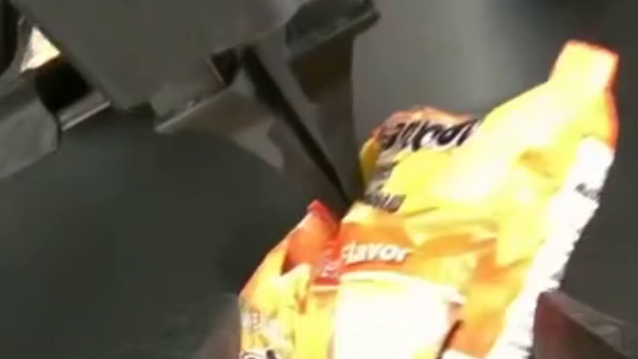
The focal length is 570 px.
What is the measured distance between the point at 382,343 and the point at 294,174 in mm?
76

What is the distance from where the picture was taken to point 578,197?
0.459ft

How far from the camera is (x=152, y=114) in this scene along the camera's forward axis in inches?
11.79

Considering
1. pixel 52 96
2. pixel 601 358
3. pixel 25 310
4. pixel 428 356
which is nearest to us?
pixel 601 358

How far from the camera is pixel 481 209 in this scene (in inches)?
5.71

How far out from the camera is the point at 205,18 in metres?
0.112

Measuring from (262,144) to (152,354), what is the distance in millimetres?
117

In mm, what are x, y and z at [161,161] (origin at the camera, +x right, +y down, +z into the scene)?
(-74, -8, 277)

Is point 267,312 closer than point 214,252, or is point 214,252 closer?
point 267,312

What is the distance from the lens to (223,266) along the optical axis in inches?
9.04

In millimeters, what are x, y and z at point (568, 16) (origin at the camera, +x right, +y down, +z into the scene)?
(99, -64, 229)

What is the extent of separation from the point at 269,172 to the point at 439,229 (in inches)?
4.47

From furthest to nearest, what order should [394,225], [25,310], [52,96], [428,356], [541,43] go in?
1. [25,310]
2. [541,43]
3. [52,96]
4. [394,225]
5. [428,356]

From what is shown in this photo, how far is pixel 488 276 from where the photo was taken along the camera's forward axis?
13.8 cm

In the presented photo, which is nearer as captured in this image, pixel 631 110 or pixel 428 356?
pixel 428 356

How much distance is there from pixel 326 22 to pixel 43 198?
201 mm

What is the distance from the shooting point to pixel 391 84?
246mm

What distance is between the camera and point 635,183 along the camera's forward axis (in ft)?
0.598

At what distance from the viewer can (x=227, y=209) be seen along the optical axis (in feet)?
0.804

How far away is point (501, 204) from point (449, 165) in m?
0.019

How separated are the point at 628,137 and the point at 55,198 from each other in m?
0.258

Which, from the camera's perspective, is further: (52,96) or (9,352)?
(9,352)

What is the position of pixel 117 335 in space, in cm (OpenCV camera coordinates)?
(-8.1, 6.3, 23.2)
